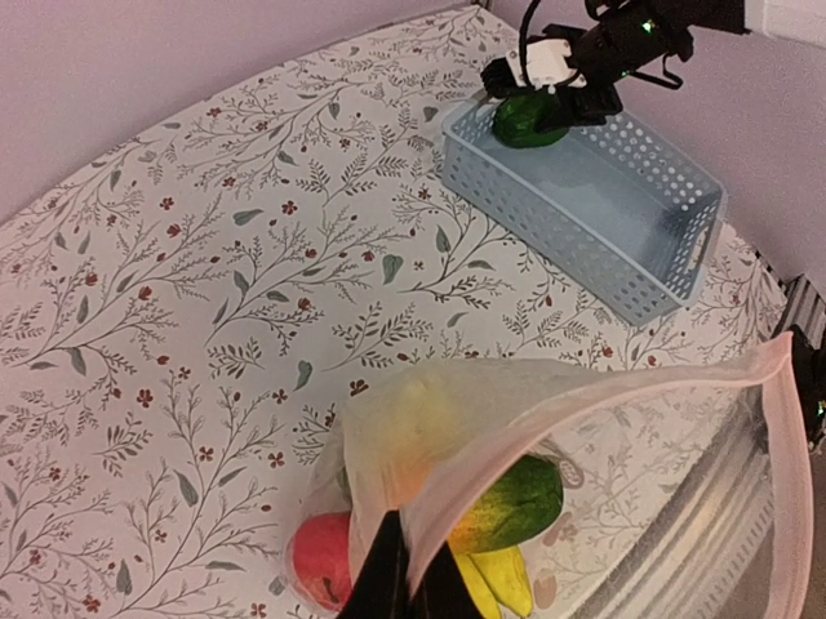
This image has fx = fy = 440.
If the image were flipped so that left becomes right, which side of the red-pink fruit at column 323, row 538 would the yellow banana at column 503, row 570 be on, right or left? Left.
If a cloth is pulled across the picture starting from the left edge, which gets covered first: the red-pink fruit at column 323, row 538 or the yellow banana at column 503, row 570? The red-pink fruit.
